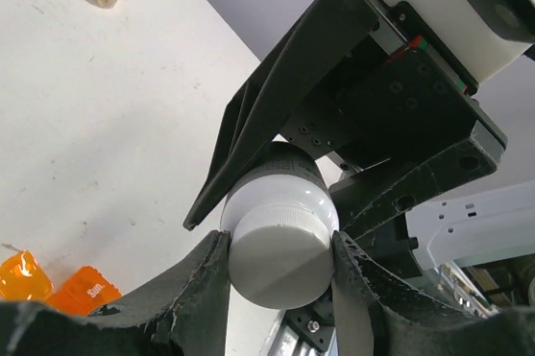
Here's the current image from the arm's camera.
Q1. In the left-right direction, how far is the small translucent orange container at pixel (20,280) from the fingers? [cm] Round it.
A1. The lateral move that lines the hand up with the small translucent orange container at pixel (20,280) is 17 centimetres to the left.

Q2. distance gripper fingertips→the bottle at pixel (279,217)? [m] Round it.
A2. Measured at the fingertips, my distance to the bottle at pixel (279,217) is 0.02 metres.

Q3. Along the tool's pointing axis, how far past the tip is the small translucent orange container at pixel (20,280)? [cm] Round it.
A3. The forward distance from the fingertips along the gripper's axis to the small translucent orange container at pixel (20,280) is 3 centimetres.

